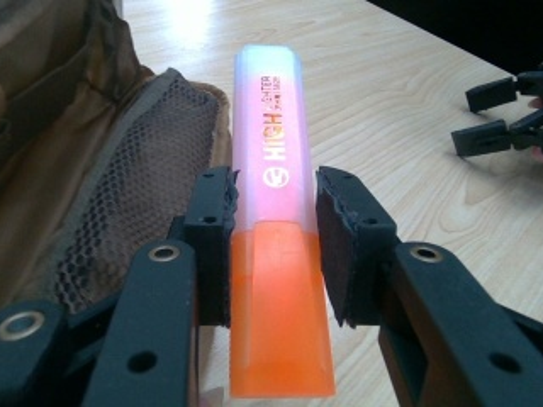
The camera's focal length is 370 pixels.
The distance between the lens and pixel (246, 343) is 7.9 cm.
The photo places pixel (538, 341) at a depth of 6.5 cm.
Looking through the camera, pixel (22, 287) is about 17.1 cm away.
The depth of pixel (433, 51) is 48.7 cm.
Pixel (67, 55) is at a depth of 19.2 cm.
